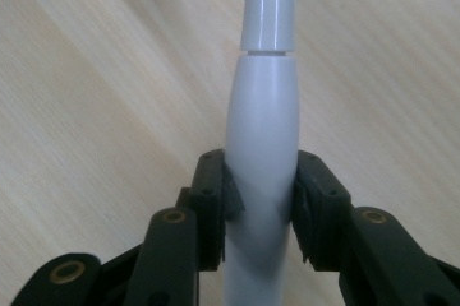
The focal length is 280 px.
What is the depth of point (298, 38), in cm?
16.1
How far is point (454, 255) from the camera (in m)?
0.157
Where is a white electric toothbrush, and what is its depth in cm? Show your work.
Pixel: (262, 135)
Edges: (225, 153), (297, 153)
Size in pixels = 297 - 225 = 72 px
Real size ≈ 2.3 cm
Distance = focal length * real size / size in pixels = 280 * 2.3 / 72 = 8.9 cm
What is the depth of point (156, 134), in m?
0.157
